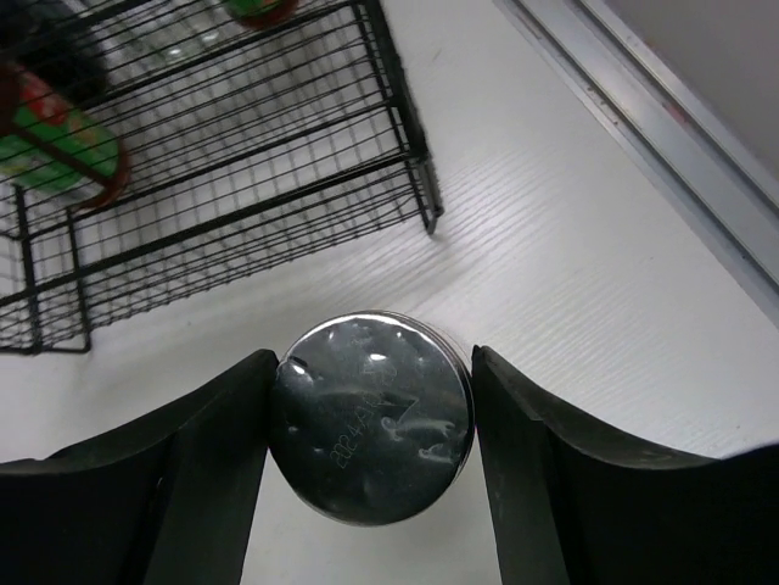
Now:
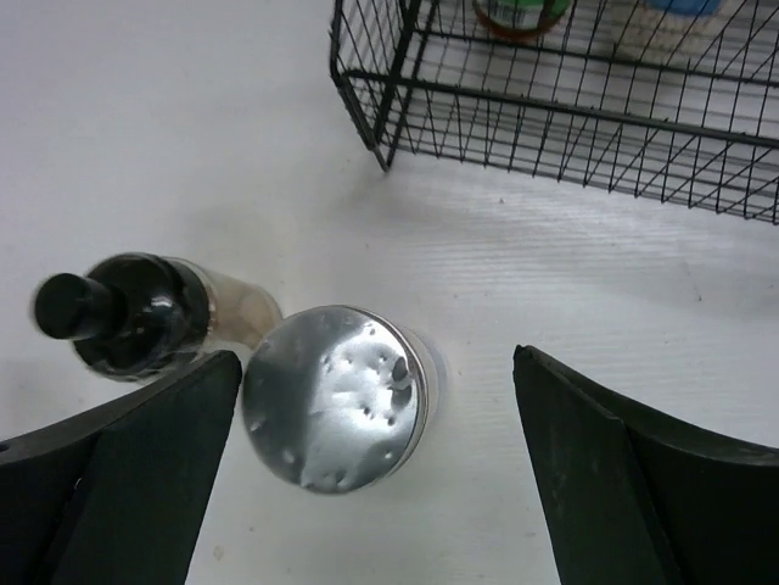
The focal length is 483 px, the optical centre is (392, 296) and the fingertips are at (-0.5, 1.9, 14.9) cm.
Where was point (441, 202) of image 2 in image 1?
[145, 352]
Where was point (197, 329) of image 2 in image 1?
out of view
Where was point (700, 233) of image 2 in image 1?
[344, 264]
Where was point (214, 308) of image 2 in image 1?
out of view
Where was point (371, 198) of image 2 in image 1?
[89, 380]
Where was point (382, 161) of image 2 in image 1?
[76, 349]
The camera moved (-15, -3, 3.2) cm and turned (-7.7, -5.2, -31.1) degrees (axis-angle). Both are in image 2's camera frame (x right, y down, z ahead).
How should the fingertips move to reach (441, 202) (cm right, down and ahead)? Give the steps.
Same point in image 1: (145, 352)
Lens distortion: small
With the camera's turn undone = (145, 352) rotated by (7.7, 5.2, 31.1) degrees = (217, 169)
Shift in x = 217 − 441 = -224 px
Pixels from centre = 217 − 392 = -175 px
Depth = (focal length × move right − pixels from centre × move ahead) / shift = (483 × (-15) − (-175) × 3.2) / (-224) = (-7245 − (-560)) / (-224) = -6685 / (-224) = 29.8 cm
Right of the camera = (x − centre x) × depth / focal length = (441 − 392) × 29.8 / 483 = 3.0 cm
Down from the camera = (y − centre y) × depth / focal length = (202 − 296) × 29.8 / 483 = -5.8 cm
Offset = (right, down, depth) − fingertips = (3.0, -5.8, 29.8) − (-0.5, 1.9, 14.9) = (3.5, -7.7, 14.9) cm
Is that point where the fingertips would close? no
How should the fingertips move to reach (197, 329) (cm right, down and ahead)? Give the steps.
Same point in image 1: out of view, so can't triangulate
Depth by eye ≈ 21.8 cm
Right of the camera = (x − centre x) × depth / focal length = (197 − 392) × 21.8 / 483 = -8.8 cm
Down from the camera = (y − centre y) × depth / focal length = (329 − 296) × 21.8 / 483 = 1.5 cm
Offset = (right, down, depth) − fingertips = (-8.8, 1.5, 21.8) − (-0.5, 1.9, 14.9) = (-8.3, -0.4, 6.9) cm
Is that point where the fingertips would close? no
